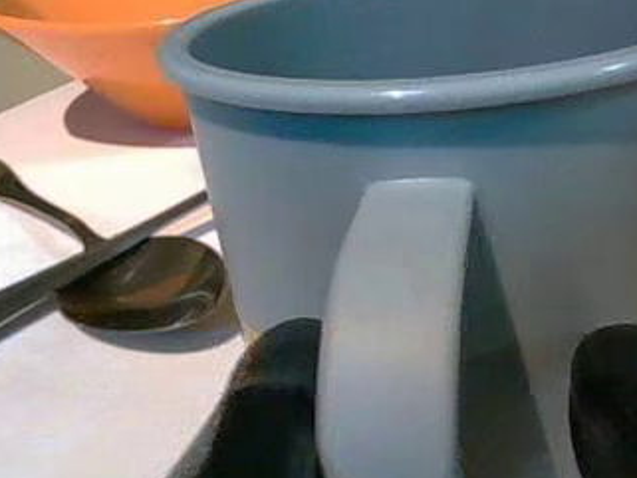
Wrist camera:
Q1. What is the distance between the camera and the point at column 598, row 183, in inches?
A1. About 4.0 in from the camera.

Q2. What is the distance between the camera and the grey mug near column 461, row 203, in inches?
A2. About 3.7 in from the camera.

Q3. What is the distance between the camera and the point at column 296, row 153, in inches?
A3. About 4.2 in from the camera.

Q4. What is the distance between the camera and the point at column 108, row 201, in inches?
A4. About 11.4 in from the camera.

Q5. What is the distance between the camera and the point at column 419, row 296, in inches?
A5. About 3.0 in from the camera.

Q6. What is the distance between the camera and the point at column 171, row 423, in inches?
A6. About 6.8 in from the camera.

